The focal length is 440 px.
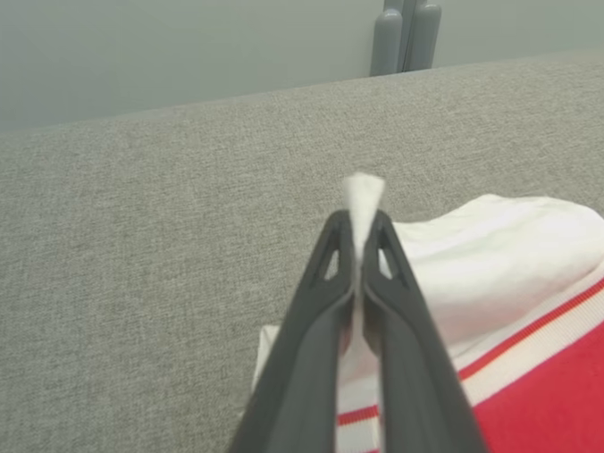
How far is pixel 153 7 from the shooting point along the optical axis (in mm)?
405

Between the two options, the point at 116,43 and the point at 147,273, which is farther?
the point at 116,43

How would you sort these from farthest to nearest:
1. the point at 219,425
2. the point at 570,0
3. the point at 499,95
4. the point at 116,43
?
the point at 570,0 → the point at 116,43 → the point at 499,95 → the point at 219,425

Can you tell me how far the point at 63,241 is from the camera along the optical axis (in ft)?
0.649

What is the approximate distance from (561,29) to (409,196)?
0.527 metres

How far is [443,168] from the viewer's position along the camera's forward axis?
216 mm

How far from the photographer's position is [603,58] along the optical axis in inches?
10.65

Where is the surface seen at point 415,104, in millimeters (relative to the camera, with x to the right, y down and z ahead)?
(66, -71, 247)

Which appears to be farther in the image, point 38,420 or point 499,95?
point 499,95

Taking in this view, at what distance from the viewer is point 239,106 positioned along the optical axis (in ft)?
0.835

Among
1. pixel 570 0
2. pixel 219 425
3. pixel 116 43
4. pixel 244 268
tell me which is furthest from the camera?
pixel 570 0

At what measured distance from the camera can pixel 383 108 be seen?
246mm

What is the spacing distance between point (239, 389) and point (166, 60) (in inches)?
15.20

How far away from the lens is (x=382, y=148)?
22.5 cm

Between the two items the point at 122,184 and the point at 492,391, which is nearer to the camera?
the point at 492,391

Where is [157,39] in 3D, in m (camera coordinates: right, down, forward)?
(-0.140, -0.183, 0.429)

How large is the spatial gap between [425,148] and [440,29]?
0.353 metres

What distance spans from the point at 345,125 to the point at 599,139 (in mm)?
140

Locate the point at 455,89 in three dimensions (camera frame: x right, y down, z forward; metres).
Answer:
(0.093, -0.083, 0.254)

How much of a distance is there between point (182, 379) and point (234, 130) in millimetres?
132

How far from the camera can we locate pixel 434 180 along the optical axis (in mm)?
211

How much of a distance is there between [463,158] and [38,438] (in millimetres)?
210

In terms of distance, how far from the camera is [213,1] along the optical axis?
0.414 metres
